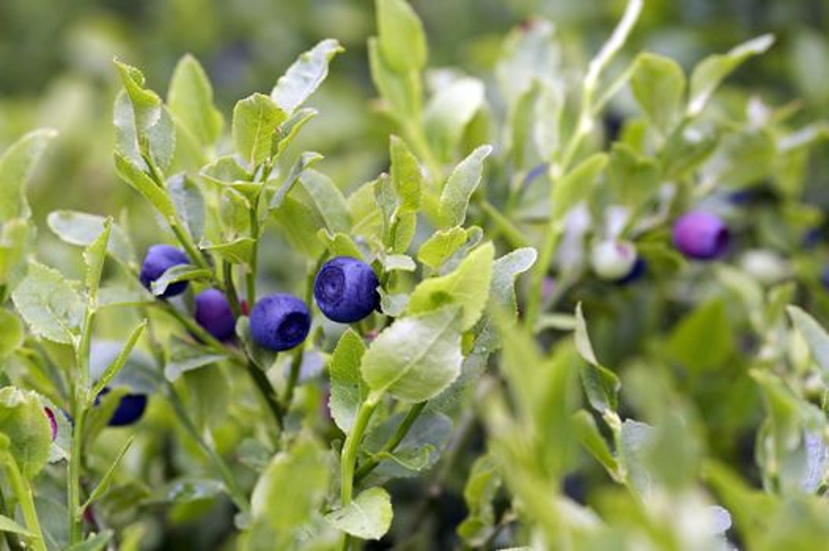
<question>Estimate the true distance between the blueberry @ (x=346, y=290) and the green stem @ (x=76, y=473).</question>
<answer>Approx. 3.9 centimeters</answer>
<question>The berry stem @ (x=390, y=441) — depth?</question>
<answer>Approx. 21.0 centimeters</answer>
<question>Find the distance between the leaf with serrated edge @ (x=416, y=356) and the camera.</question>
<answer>Approx. 19.5 centimeters</answer>
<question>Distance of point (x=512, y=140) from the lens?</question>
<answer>Approx. 27.9 centimeters</answer>
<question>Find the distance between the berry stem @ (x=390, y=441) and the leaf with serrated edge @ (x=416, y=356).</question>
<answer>Approx. 1.9 centimeters</answer>
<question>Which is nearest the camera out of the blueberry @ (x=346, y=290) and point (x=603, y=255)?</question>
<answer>The blueberry @ (x=346, y=290)</answer>
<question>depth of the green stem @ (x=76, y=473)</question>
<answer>Approx. 20.8 centimeters</answer>
